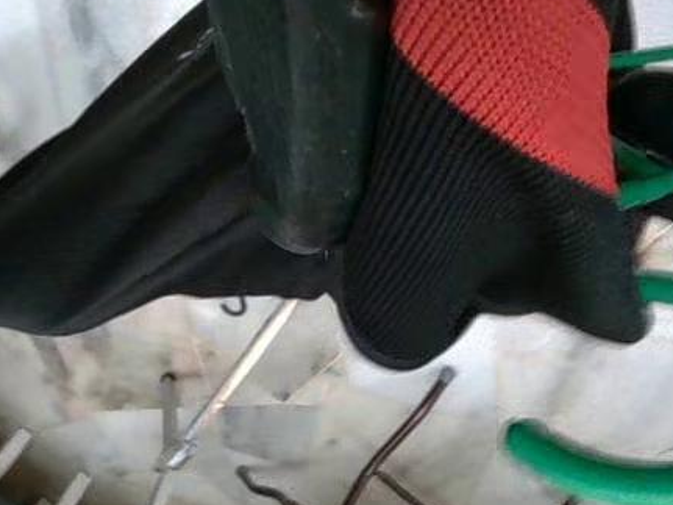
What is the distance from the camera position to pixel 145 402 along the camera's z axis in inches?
53.47

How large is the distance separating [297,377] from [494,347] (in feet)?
1.237

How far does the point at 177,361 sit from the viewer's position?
1.263m

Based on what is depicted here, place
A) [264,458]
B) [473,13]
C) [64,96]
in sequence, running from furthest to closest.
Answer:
[264,458], [64,96], [473,13]

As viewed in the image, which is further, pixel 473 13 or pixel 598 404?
pixel 598 404

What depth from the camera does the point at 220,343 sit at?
3.955 ft

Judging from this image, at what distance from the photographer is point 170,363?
1.271 metres

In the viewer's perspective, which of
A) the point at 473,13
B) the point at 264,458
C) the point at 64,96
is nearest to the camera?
the point at 473,13

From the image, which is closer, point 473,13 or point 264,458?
point 473,13

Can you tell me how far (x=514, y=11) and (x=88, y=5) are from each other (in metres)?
0.978

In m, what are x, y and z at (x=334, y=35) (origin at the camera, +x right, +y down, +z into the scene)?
(0.000, -0.025, 0.074)

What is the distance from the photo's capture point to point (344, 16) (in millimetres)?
74

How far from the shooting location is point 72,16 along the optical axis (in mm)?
925

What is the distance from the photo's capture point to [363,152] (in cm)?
7.2

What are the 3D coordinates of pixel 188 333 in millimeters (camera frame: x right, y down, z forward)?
(-285, 157, 1213)

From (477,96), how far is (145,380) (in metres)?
1.348

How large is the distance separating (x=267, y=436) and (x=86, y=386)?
0.418 meters

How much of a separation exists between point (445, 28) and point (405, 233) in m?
0.022

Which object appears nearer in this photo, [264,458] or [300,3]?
[300,3]

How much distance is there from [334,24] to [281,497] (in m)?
1.240

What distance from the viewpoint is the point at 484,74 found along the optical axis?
67mm

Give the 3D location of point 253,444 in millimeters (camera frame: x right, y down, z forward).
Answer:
(-180, 417, 1352)

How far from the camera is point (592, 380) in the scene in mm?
1100
